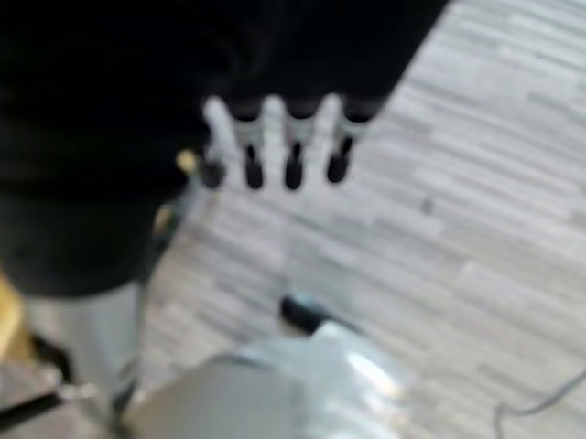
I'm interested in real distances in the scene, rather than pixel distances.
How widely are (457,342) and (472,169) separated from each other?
33.9 centimetres

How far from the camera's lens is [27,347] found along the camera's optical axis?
392 millimetres

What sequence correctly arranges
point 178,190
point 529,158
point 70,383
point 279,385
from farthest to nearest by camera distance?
point 529,158 → point 279,385 → point 70,383 → point 178,190

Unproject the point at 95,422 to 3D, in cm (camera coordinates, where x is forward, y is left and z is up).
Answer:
(16.1, 10.4, -10.7)

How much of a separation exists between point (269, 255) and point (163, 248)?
23.2 centimetres

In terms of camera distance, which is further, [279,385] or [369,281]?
[369,281]

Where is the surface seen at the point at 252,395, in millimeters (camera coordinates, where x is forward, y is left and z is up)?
(169, 17, -95)

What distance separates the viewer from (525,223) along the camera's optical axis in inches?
21.80

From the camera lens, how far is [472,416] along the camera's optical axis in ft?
1.652

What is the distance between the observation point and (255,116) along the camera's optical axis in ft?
0.339

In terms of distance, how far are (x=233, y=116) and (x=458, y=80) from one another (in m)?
0.721

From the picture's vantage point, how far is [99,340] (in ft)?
0.413

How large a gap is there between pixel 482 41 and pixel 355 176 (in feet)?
1.379

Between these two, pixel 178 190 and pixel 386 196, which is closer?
pixel 178 190

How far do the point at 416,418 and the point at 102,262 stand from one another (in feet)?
1.977

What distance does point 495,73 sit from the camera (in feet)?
2.024

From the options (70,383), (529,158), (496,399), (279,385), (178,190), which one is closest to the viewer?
(178,190)

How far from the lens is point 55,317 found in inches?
4.39

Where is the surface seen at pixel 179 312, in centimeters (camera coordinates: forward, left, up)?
(59.2, 20.9, -16.2)

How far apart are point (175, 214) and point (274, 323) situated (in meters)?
0.316

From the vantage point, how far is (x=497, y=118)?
1.961 ft

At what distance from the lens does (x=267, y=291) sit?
22.89 inches

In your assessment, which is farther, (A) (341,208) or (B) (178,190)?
(A) (341,208)
